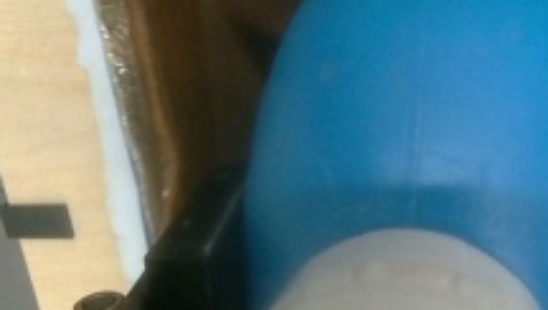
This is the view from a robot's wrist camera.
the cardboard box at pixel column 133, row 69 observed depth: 90mm
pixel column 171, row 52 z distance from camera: 98mm
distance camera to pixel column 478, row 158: 67mm
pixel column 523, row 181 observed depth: 67mm
